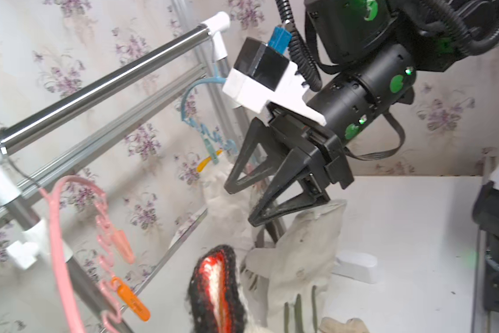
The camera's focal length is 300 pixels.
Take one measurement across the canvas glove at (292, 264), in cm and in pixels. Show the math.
Real size: about 15.5 cm
Edges: (249, 253), (329, 275)
Apparent size = sqrt((329 - 249)^2 + (275 - 253)^2) = 83 px
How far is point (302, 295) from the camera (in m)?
0.534
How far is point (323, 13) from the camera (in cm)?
25.7
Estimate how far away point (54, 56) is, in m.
0.706
